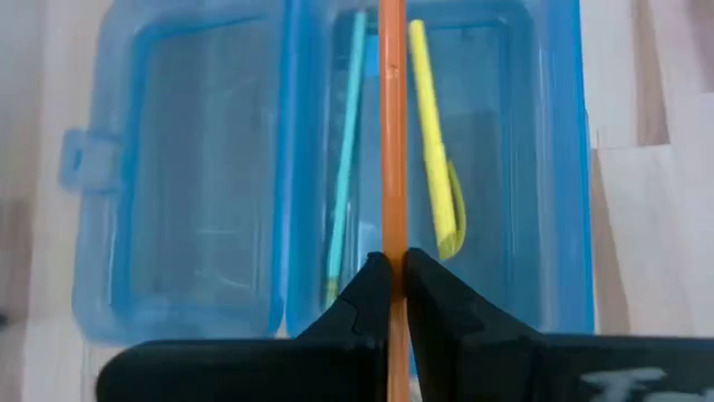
**Work out how far the orange pencil at <392, 145> is from the camera's viewpoint.**
Around 10.8 cm.

**For the surface at <292, 65> and the surface at <70, 351>, which is farther from the camera?**
The surface at <70, 351> is farther.

**Can you tell me which is farther away, the surface at <669, 248> or the surface at <269, 372>?**
Farther: the surface at <669, 248>

**The surface at <665, 260> is how far from the camera?**
About 18.4 cm from the camera.

**distance from camera to the surface at <289, 321>?**
Somewhere near 17.8 cm.

